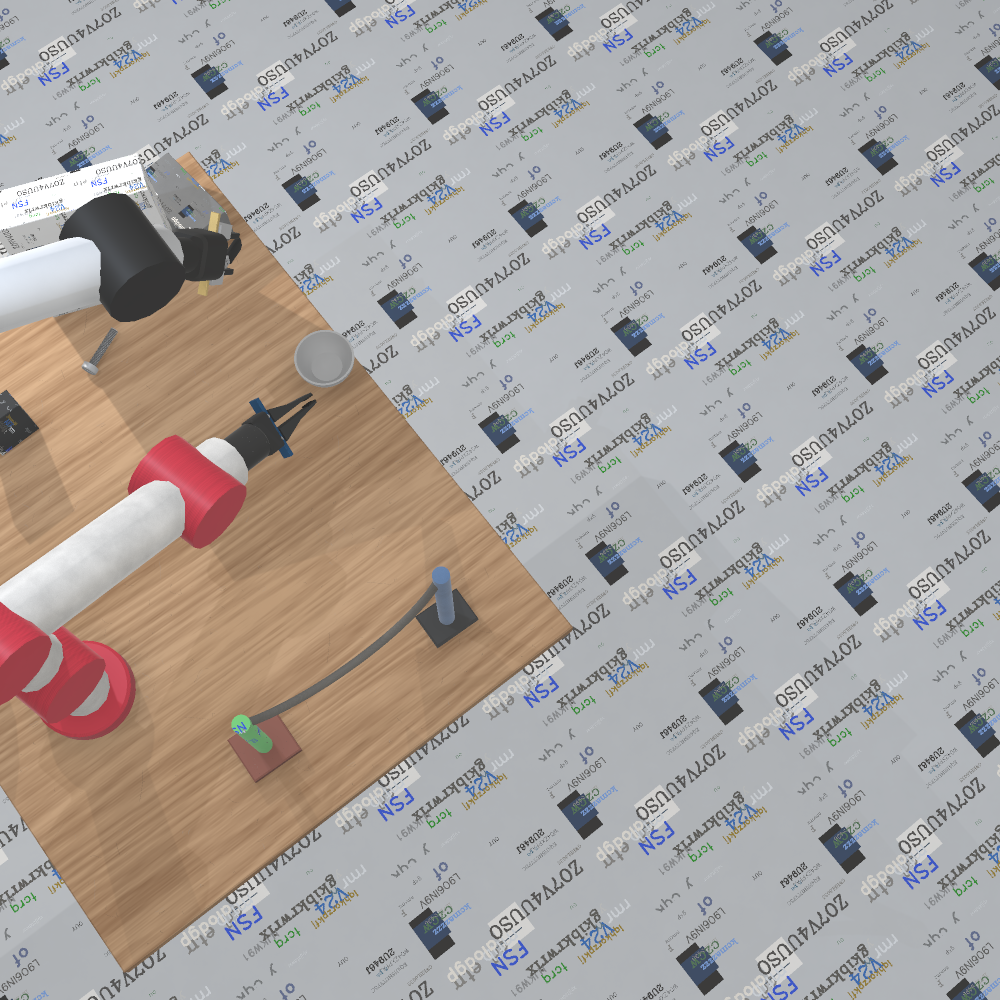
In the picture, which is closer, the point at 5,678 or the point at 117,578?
the point at 5,678

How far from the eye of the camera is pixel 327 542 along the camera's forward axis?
1952mm

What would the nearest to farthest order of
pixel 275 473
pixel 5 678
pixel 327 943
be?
pixel 5 678 < pixel 275 473 < pixel 327 943

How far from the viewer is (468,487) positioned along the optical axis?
9.685 ft

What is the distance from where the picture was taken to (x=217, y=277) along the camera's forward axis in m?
1.734

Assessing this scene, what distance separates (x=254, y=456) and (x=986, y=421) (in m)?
1.806

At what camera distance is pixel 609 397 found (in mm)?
3014

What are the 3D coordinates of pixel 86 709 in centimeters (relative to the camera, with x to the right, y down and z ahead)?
(-53.0, 26.8, 182.0)

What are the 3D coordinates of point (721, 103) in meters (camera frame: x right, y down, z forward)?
(0.504, -0.902, 3.231)

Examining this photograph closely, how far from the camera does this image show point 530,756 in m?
2.786

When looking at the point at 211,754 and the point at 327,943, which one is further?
the point at 327,943

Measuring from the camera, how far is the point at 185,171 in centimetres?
204.0

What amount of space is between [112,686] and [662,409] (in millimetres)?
1496

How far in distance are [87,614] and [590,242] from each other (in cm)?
159.4

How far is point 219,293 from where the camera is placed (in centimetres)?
206.3

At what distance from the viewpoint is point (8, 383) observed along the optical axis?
202.0cm

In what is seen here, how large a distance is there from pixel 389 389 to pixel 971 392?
1238mm
